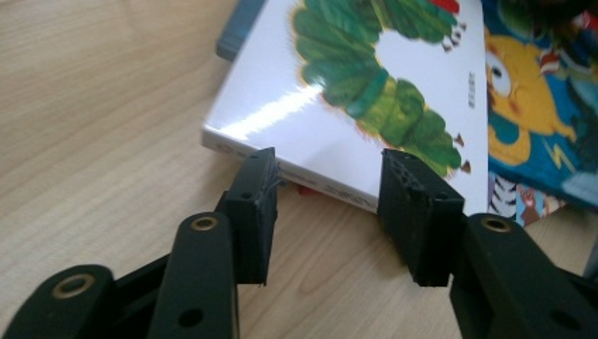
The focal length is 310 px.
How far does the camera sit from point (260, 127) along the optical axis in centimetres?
10.2

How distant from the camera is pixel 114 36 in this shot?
16.4 cm

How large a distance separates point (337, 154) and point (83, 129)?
0.390 ft

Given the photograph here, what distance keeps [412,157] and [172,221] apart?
10.5 centimetres

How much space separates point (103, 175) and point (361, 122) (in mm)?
115

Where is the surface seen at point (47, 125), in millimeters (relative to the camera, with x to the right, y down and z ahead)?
(-114, -20, 138)

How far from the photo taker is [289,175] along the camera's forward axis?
128mm

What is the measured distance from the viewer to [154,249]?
0.13 meters

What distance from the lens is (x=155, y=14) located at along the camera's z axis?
17.7cm

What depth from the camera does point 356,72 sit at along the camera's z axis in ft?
0.43

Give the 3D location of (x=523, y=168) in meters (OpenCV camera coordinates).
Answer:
(0.132, 0.000, 0.176)

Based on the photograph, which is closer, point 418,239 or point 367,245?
point 418,239

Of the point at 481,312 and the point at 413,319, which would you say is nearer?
the point at 481,312

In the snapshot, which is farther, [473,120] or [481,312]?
[473,120]

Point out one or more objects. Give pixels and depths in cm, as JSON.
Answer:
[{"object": "orange monster", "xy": [521, 120], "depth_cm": 19.0}, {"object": "green caterpillar", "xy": [353, 85], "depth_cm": 12.8}]

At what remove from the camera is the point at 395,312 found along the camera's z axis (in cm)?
15.0

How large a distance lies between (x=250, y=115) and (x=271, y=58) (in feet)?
0.10

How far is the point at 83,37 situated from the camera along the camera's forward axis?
0.16 m
